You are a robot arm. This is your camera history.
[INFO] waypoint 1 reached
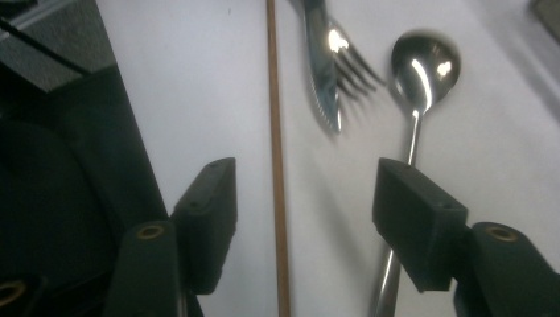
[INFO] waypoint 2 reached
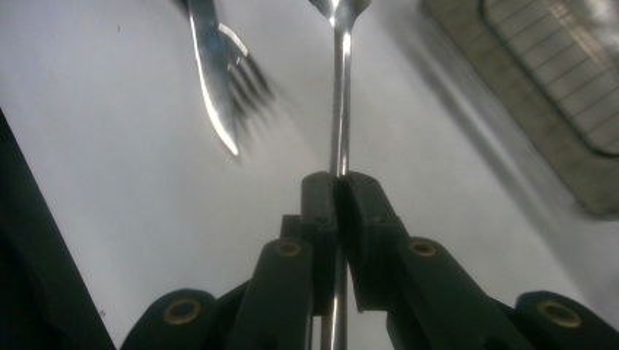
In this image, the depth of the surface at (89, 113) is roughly 7.1 inches.
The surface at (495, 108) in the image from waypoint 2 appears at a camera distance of 6.5 inches.
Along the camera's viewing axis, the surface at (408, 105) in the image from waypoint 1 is 6.3 inches out.
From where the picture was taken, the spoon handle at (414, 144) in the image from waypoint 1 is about 6.2 inches away.
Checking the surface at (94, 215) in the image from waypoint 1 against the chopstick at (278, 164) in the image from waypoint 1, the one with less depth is the chopstick at (278, 164) in the image from waypoint 1.
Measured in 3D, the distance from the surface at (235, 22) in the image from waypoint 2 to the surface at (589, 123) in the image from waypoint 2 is 7.0 inches.
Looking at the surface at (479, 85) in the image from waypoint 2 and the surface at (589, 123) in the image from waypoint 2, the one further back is the surface at (479, 85) in the image from waypoint 2.
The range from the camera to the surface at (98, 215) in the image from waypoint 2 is 6.9 inches.
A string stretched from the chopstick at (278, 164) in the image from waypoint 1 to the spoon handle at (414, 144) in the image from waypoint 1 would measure 3.0 inches.
